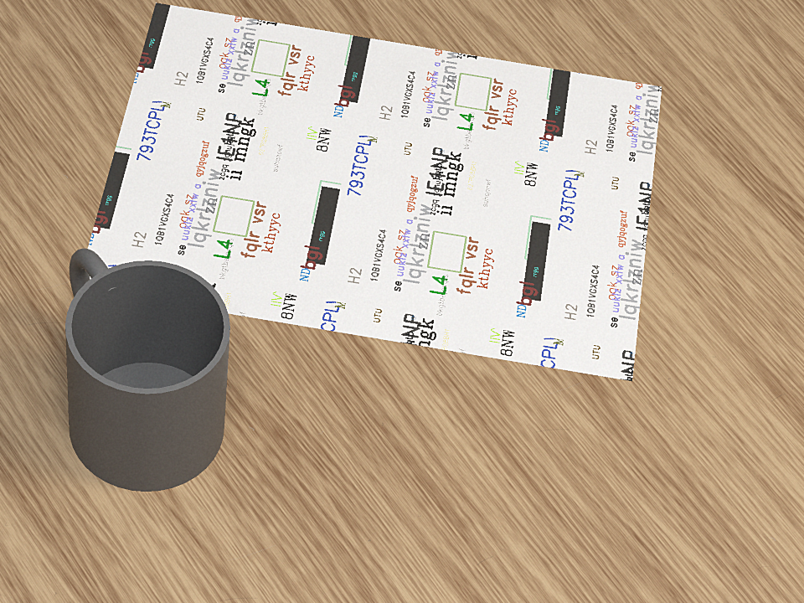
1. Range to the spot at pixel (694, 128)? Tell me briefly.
I'd estimate 1.38 meters.
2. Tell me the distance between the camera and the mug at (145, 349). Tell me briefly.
1.24 meters from the camera.
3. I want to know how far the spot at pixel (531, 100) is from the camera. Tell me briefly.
Around 1.38 meters.
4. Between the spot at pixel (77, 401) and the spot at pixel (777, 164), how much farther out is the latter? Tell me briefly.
It's 0.20 meters deeper.
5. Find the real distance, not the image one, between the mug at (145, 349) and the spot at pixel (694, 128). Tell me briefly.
It's about 0.35 meters.
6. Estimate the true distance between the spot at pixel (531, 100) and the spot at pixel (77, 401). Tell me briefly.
Close to 0.35 meters.
